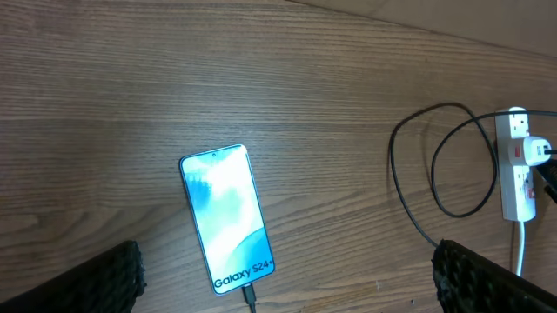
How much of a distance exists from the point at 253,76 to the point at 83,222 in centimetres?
23.8

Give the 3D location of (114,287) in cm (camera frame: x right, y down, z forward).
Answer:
(-4.0, 3.2, 6.8)

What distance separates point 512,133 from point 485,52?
0.16 metres

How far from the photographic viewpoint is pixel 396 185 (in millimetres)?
418

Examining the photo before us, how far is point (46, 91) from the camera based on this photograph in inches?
10.48

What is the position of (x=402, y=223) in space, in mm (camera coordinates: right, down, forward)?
(185, 101, 424)

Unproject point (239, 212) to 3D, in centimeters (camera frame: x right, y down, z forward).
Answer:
(-4.5, 6.3, 32.2)

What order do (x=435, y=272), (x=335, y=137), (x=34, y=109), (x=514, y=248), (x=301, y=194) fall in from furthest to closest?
(x=514, y=248) → (x=335, y=137) → (x=301, y=194) → (x=34, y=109) → (x=435, y=272)

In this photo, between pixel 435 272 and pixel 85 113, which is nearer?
pixel 435 272

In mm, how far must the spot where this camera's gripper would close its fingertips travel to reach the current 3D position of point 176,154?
242

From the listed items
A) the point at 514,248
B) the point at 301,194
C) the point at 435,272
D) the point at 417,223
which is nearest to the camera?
the point at 435,272

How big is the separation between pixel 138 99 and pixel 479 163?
1.800 feet

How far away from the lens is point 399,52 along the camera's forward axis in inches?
17.24

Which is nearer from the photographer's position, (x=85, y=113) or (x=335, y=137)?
(x=85, y=113)

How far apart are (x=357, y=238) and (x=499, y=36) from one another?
0.45 metres

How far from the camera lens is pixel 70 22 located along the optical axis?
0.905 feet

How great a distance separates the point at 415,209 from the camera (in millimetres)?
436

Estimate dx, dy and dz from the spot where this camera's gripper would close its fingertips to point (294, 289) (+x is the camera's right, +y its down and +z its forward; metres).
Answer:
(0.020, 0.133, 0.258)

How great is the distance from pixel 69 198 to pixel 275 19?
30.6cm

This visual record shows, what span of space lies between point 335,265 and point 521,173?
0.40 meters

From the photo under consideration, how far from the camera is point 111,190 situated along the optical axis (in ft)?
0.93

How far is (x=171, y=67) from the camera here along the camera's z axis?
31.0 cm

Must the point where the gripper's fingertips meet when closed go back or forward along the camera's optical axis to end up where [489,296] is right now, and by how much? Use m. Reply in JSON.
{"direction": "back", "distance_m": 0.030}

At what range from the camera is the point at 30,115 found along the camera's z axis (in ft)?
0.85

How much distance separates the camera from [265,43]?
0.35m

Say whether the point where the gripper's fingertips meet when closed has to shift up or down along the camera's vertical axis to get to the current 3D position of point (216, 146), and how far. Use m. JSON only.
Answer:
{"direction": "up", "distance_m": 0.046}

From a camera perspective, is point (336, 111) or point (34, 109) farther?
point (336, 111)
